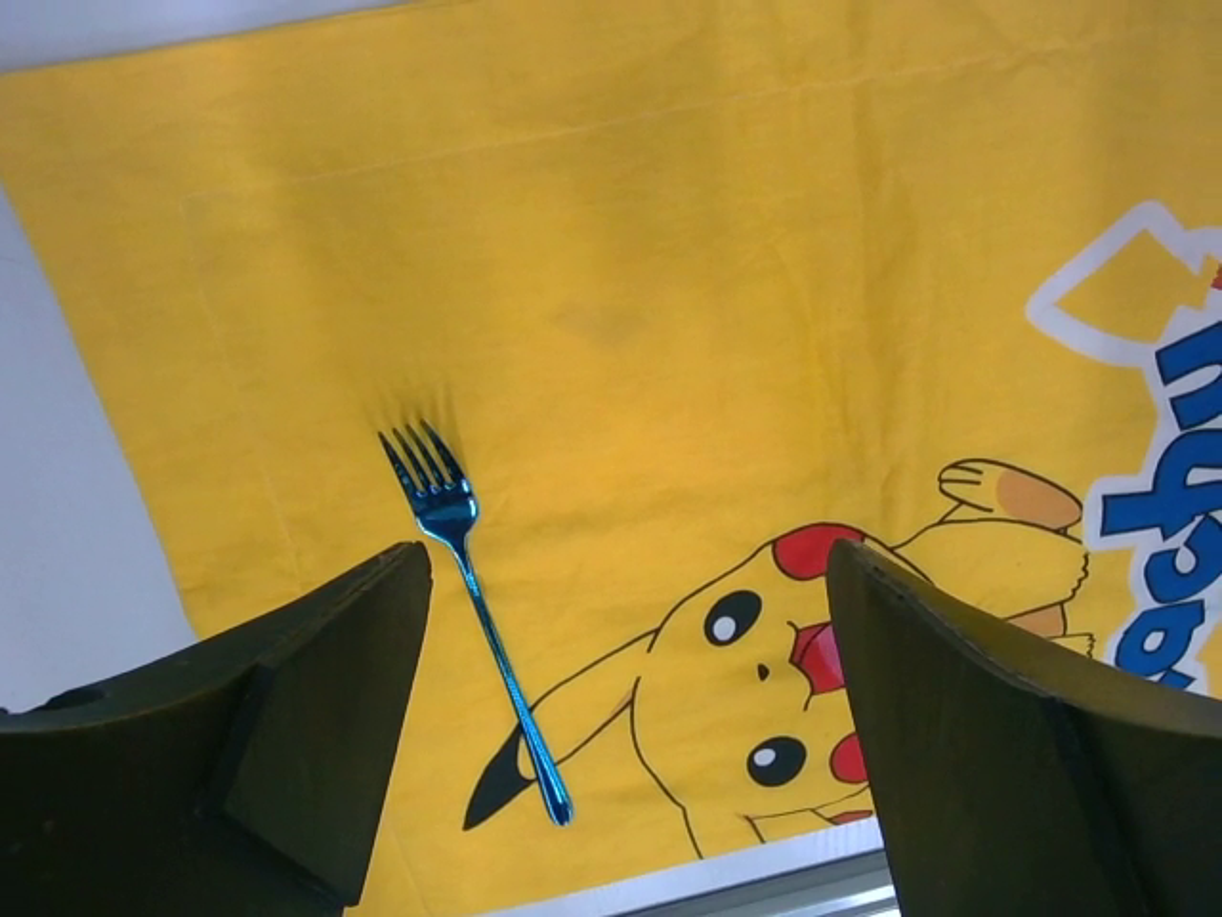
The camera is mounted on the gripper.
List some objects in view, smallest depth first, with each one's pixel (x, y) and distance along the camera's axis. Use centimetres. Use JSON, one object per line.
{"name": "yellow Pikachu cloth", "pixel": [697, 298], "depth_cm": 27.3}
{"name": "blue metal fork", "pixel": [442, 499], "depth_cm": 28.5}

